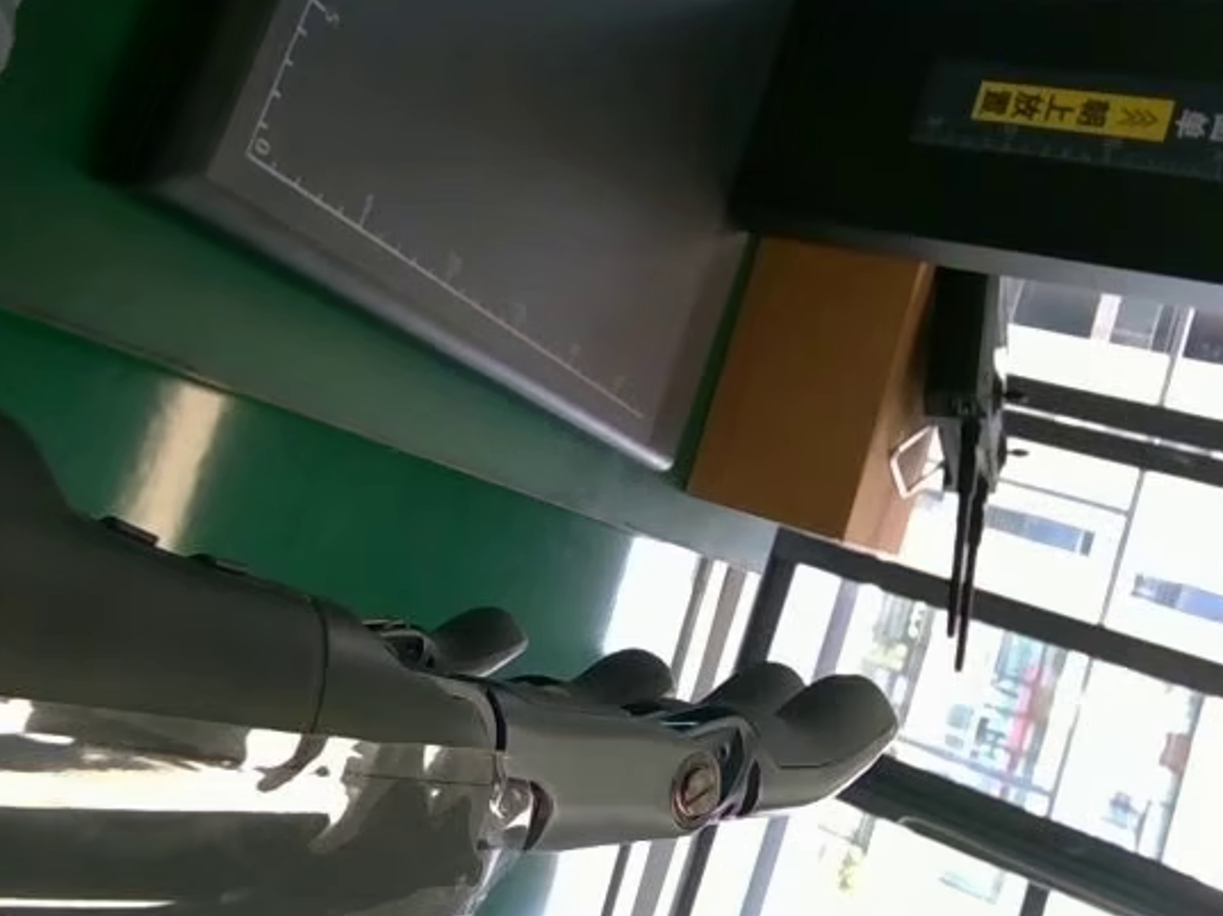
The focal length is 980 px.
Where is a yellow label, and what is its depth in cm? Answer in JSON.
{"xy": [1035, 105], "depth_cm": 50.6}
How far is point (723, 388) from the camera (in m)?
0.692
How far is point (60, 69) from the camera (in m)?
0.250
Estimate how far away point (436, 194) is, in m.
0.347
